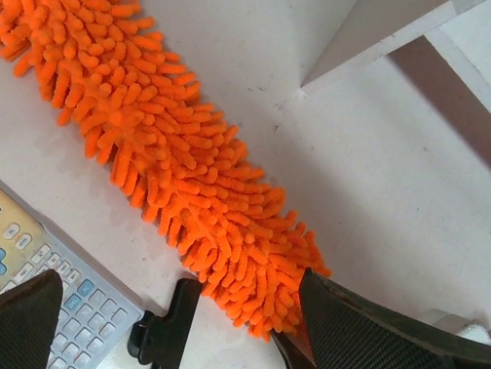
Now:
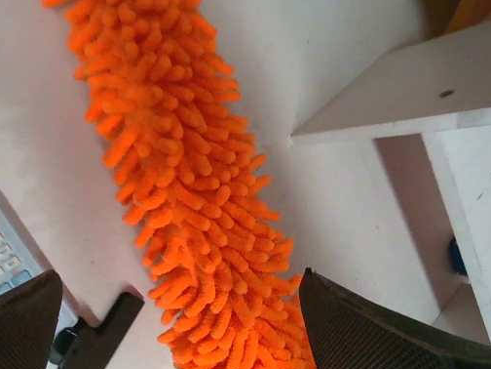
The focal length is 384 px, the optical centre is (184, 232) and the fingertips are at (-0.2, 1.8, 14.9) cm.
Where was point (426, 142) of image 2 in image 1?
[432, 41]
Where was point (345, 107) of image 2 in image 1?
[346, 39]
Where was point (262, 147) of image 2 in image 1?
[274, 107]
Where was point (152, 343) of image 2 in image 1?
[221, 319]
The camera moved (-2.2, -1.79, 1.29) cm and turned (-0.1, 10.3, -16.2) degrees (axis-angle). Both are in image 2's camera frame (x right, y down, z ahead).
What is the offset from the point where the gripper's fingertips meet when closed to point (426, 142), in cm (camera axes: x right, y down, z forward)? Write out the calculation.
Match in image 1: (432, 41)
Lens distortion: small
Corrected for the turn = (432, 41) rotated by (0.1, -10.3, 16.2) degrees = (382, 119)
Disparity in x = 382 − 426 = -44 px
Pixels from centre = 382 − 184 = 198 px
Depth = (focal length × move right − pixels from centre × move ahead) ÷ disparity = (384 × (-2.2) − 198 × 1.29) ÷ (-44) = (-844.8 − 255.42) ÷ (-44) = -1100.22 ÷ (-44) = 25.0 cm
Right of the camera ≈ 16.0 cm
Down from the camera ≈ -6.0 cm
From the fingertips = (right, down, depth) − fingertips = (16.0, -6.0, 25.0) − (-0.2, 1.8, 14.9) = (16.2, -7.8, 10.1) cm
Between the fingers? no
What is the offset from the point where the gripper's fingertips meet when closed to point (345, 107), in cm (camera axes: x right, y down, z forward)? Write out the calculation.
Match in image 1: (346, 39)
Lens distortion: small
Corrected for the turn = (346, 39) rotated by (0.1, -10.3, 16.2) degrees = (314, 91)
Disparity in x = 314 − 345 = -31 px
Pixels from centre = 314 − 184 = 130 px
Depth = (focal length × move right − pixels from centre × move ahead) ÷ disparity = (384 × (-2.2) − 130 × 1.29) ÷ (-31) = (-844.8 − 167.7) ÷ (-31) = -1012.5 ÷ (-31) = 32.7 cm
Right of the camera ≈ 13.8 cm
Down from the camera ≈ -10.7 cm
From the fingertips = (right, down, depth) − fingertips = (13.8, -10.7, 32.7) − (-0.2, 1.8, 14.9) = (14.0, -12.5, 17.8) cm
Between the fingers? no
